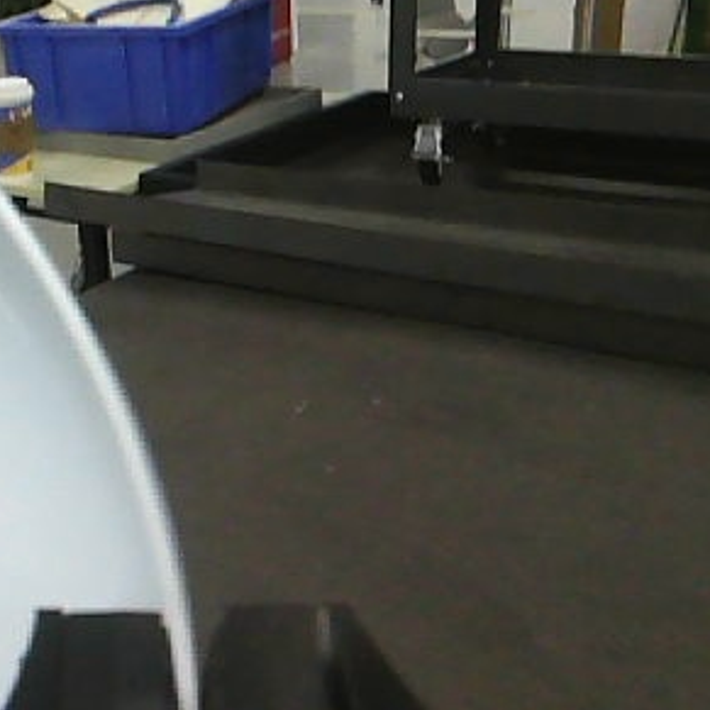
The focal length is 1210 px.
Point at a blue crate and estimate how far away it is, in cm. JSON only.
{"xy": [145, 81], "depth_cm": 176.5}
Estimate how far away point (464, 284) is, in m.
1.050
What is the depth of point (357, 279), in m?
1.111
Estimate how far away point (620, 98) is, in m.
1.576
